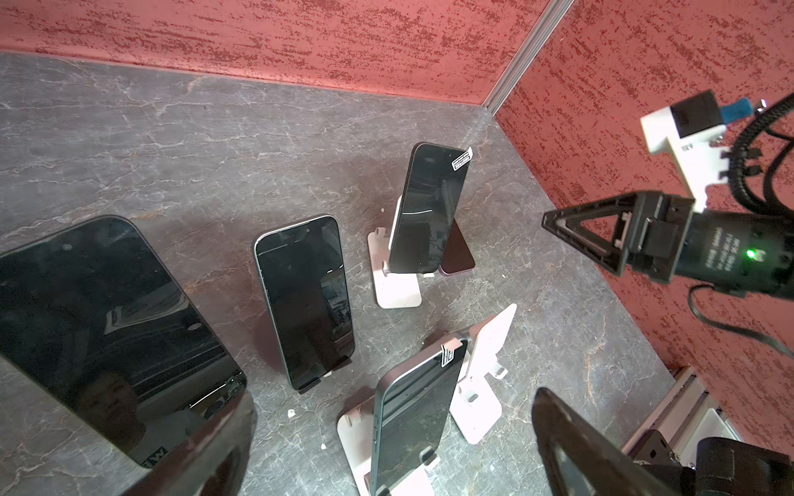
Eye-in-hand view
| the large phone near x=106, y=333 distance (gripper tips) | 17.3 cm. |
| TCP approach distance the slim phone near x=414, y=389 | 5.5 cm. |
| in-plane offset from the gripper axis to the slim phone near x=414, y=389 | 1.3 cm right, then 6.6 cm down. |
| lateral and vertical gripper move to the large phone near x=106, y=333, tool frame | 16.2 cm left, then 2.4 cm down. |
